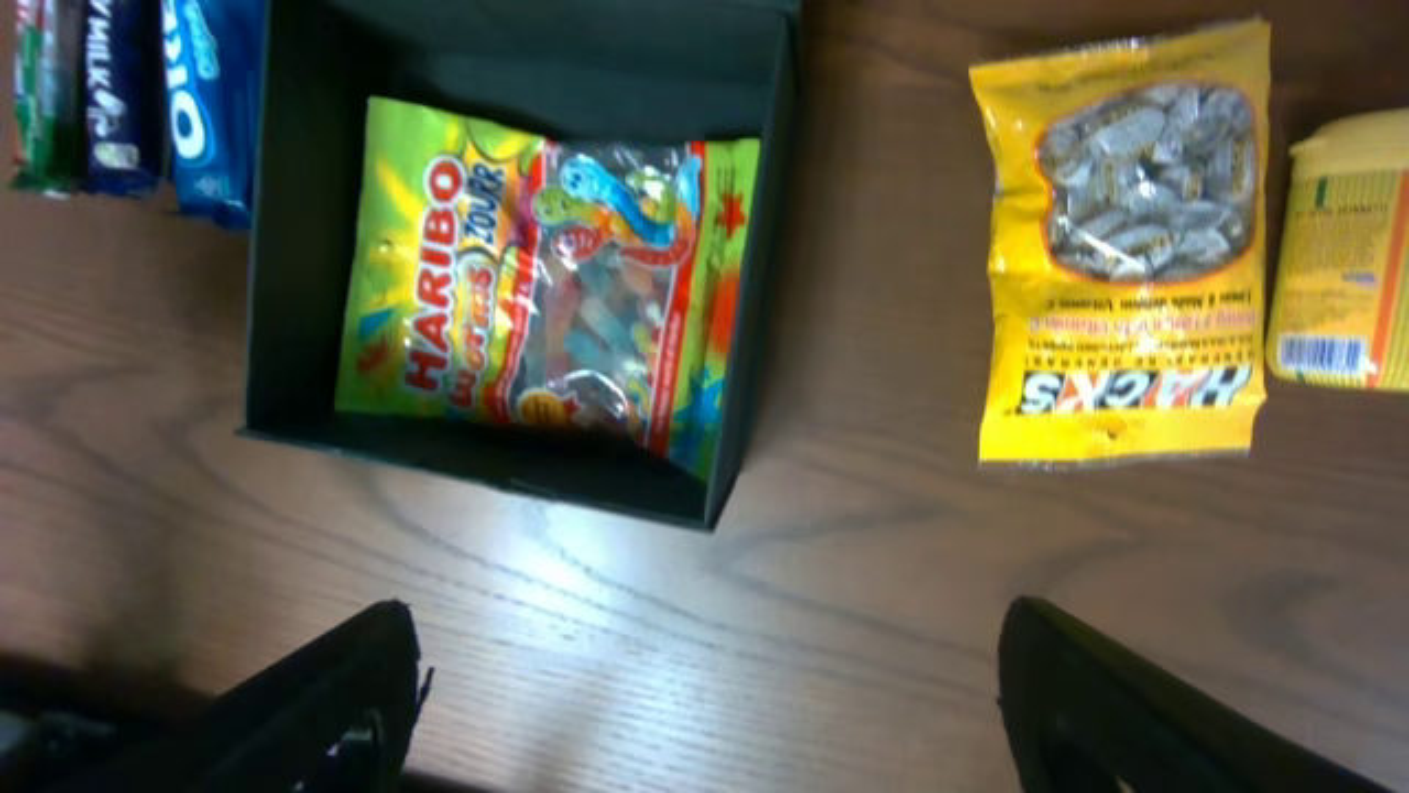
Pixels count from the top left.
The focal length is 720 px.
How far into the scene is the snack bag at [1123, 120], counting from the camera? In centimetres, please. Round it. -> 26 cm or so.
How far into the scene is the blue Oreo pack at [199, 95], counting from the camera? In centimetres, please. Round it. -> 31 cm or so.
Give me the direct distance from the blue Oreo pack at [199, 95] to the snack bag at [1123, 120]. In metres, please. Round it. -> ~0.38 m
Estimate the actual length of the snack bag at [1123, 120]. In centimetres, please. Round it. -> It comes to about 16 cm.
